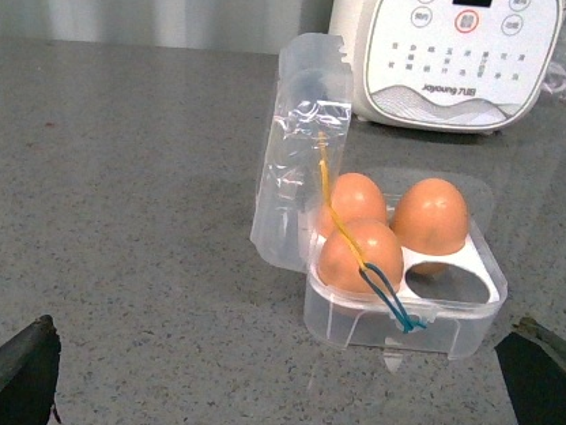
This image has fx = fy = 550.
Looking at the point at [463, 136] and the point at [139, 367], the camera sits closer to the point at [139, 367].
Measured in 3D, the distance from the point at [463, 136] to the point at [374, 333] is 34.2 centimetres.
The camera is separated from the point at [301, 26] by 76.4 centimetres.
